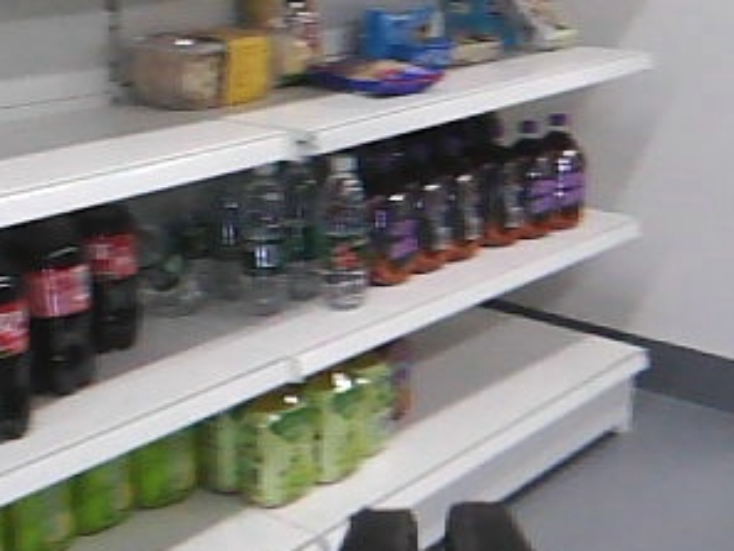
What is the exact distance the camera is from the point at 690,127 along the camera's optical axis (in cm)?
229.6

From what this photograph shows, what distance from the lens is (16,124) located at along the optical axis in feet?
4.986

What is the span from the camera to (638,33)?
2.317 meters

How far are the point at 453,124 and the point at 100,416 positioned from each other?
849 millimetres

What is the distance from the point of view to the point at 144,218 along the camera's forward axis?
1.678 m

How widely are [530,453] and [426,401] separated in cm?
19.5

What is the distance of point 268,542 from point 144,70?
648 mm

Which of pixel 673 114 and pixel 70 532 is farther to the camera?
pixel 673 114

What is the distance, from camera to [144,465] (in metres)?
1.657

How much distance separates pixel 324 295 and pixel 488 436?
379mm

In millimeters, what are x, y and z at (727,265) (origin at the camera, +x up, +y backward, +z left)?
(19, -2323, -691)

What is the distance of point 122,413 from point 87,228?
244 mm

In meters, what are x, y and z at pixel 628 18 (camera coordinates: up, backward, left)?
(0.491, -2.320, -0.498)

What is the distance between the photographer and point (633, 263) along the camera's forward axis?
2457 millimetres

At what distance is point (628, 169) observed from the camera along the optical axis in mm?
2407

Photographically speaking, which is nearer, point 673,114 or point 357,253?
point 357,253

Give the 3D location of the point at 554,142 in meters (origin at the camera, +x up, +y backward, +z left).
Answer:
(0.228, -2.070, -0.318)

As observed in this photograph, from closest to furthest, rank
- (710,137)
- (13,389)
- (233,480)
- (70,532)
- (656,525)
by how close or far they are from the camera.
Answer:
(13,389), (70,532), (233,480), (656,525), (710,137)

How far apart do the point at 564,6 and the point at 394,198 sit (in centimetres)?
80.6

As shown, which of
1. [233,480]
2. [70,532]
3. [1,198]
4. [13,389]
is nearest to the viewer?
[1,198]

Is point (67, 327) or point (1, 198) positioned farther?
point (67, 327)

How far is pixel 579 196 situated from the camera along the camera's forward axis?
6.925 ft

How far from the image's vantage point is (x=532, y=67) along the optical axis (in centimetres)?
199.8
